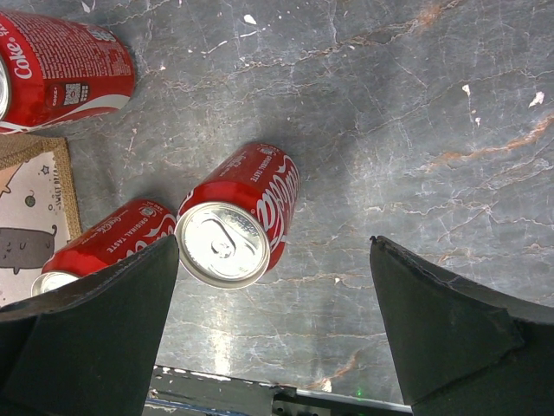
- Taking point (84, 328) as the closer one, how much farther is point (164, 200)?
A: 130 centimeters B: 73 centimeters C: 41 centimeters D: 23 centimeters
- D
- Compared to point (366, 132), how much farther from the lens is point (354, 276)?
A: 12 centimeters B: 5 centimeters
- B
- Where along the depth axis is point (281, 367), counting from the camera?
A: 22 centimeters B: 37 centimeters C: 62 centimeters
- B
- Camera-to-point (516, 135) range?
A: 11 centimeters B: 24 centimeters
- B
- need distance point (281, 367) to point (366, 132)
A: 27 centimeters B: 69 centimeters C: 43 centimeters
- A
